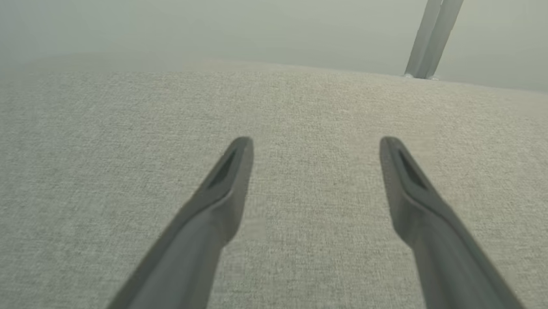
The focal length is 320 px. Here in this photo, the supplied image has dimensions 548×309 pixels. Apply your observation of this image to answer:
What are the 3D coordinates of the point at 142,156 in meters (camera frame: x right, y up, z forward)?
(-0.094, -0.001, 0.237)

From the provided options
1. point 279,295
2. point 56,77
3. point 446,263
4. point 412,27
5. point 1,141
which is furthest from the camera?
point 412,27

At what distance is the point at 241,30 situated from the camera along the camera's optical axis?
647mm

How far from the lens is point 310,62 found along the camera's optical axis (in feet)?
2.237

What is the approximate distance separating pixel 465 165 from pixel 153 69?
32.4 centimetres

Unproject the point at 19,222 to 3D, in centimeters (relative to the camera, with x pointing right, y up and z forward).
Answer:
(-14.6, -3.9, 19.5)

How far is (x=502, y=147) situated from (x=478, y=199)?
8.6cm

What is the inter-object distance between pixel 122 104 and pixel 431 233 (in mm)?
282

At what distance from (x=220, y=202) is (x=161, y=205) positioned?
0.454 ft

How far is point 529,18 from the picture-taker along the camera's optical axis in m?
0.584

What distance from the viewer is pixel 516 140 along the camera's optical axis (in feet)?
0.898

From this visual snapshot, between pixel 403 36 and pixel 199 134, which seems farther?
pixel 403 36

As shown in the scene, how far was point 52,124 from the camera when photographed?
26.4 centimetres

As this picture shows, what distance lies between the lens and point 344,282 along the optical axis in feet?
0.563

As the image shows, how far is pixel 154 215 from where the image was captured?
0.200 metres

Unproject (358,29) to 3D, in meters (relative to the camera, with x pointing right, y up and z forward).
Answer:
(0.180, 0.263, 0.630)

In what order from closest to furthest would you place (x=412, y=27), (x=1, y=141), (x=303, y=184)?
(x=303, y=184) < (x=1, y=141) < (x=412, y=27)

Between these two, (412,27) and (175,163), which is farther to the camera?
(412,27)

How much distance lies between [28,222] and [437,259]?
219mm

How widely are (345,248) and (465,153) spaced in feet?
0.496

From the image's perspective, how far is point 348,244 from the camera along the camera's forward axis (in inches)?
7.37

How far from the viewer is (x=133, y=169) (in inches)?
8.94
